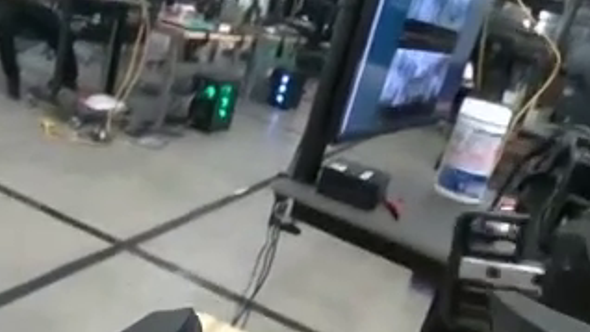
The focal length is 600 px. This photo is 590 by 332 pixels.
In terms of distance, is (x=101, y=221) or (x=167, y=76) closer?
(x=101, y=221)

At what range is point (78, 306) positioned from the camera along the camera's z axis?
2332mm

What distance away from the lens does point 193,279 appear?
279.5 centimetres

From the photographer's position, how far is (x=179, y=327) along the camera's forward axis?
9.0cm

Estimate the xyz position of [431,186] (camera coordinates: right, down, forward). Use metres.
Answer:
(0.317, 0.049, 1.411)

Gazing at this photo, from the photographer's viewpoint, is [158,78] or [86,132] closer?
[86,132]

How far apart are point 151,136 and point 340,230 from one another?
12.672 feet

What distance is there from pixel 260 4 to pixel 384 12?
4.724 metres

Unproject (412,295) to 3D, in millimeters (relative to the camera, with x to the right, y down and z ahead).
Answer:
(639, 709, 3244)

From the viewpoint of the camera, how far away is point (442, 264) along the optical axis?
3.281 feet

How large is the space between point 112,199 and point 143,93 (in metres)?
1.621

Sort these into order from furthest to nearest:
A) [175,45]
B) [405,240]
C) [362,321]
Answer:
1. [175,45]
2. [362,321]
3. [405,240]

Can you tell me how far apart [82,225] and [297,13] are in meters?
3.258

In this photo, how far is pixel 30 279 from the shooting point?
2409 millimetres

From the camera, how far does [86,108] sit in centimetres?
440.1

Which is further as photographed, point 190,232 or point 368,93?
point 190,232

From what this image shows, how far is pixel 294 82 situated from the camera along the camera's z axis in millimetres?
5770

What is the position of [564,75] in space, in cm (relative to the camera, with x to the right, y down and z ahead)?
(162.3, -54.3, 368.5)

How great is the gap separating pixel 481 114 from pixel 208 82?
4.077 meters

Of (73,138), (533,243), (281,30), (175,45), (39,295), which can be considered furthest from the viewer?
(281,30)

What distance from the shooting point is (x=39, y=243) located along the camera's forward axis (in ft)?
8.907

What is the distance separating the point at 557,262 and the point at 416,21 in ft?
3.133

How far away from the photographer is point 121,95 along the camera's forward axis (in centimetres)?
470.8
